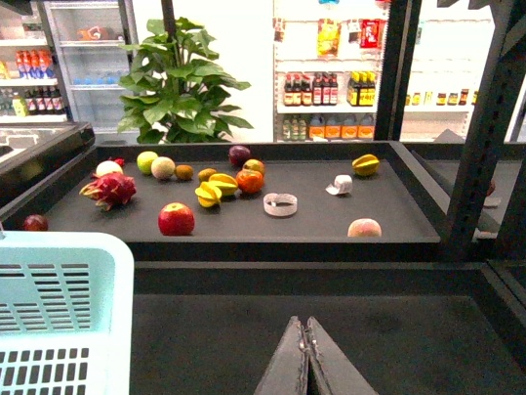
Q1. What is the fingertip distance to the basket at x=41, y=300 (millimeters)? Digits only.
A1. 426

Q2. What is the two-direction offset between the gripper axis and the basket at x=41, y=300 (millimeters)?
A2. 259 left, 209 down

